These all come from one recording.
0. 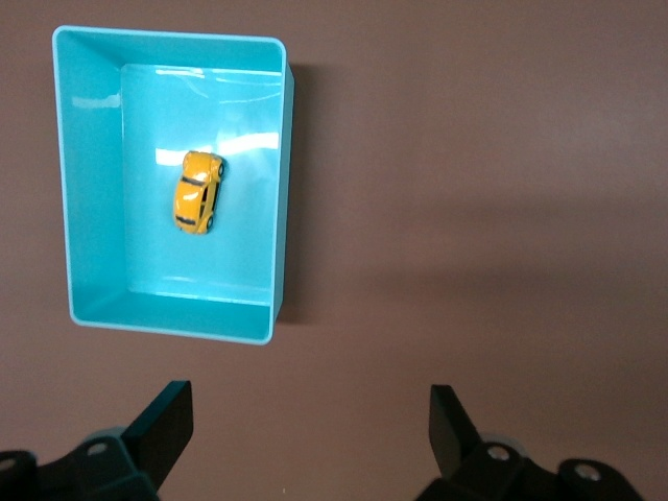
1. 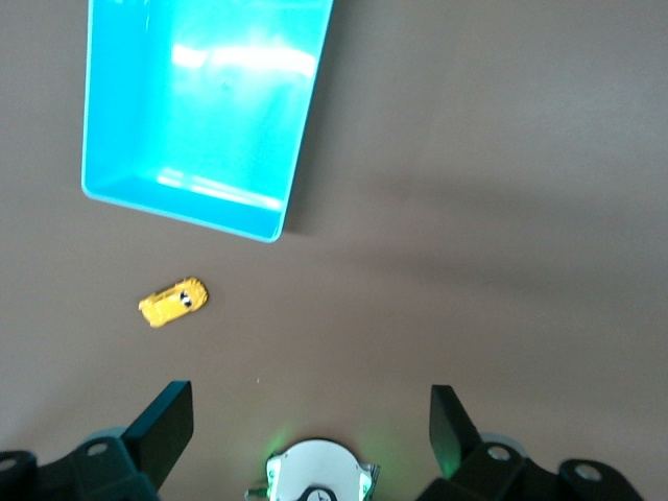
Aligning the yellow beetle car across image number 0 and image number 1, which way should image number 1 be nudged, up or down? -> up
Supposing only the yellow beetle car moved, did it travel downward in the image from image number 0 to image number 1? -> yes
